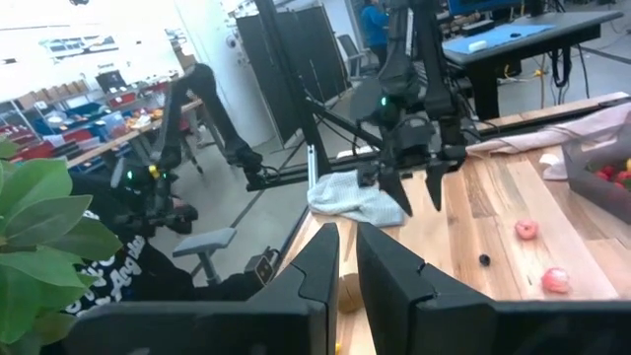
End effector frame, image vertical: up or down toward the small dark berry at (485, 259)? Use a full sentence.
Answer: In the camera picture, the jaws need to travel toward the small dark berry at (485, 259) by going down.
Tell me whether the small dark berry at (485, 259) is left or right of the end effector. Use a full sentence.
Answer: In this image, the small dark berry at (485, 259) sits on the gripper's right.
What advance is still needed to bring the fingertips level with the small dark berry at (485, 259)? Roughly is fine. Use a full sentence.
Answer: The axial distance from the jaws to the small dark berry at (485, 259) is 31 centimeters.
